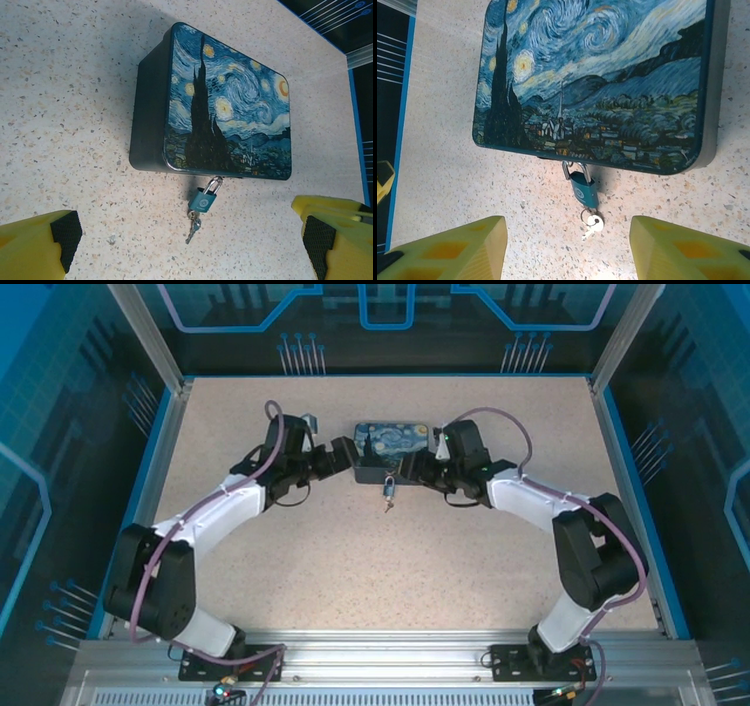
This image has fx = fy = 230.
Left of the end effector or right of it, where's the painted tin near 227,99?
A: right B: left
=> A
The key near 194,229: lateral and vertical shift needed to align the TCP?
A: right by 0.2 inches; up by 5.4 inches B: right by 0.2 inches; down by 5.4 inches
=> B
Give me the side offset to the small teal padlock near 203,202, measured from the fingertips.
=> Right by 0.6 inches
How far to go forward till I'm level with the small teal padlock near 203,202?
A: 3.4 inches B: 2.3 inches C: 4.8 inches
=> C
